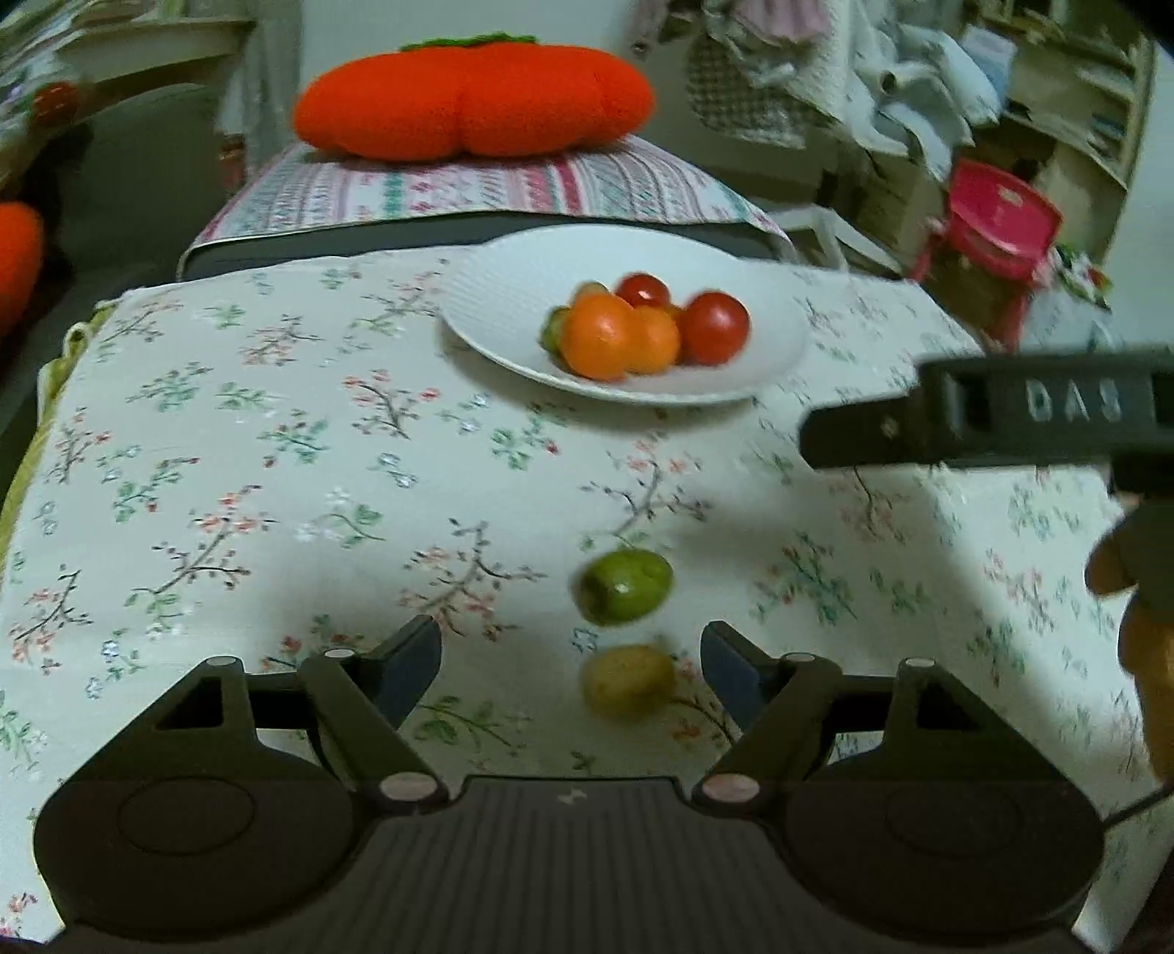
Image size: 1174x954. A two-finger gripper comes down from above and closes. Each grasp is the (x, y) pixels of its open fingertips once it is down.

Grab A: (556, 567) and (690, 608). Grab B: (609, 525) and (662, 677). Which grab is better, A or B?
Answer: A

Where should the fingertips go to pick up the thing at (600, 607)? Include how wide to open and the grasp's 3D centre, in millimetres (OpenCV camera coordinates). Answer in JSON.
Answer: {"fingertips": [[530, 600], [708, 590]], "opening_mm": 68, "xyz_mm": [19, 35, 200]}

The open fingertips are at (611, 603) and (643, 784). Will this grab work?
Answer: No

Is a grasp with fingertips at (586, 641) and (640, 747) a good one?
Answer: Yes

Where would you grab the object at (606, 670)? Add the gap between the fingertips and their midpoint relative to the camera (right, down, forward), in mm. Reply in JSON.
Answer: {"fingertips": [[531, 654], [723, 710]], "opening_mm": 69, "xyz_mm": [19, 61, 176]}

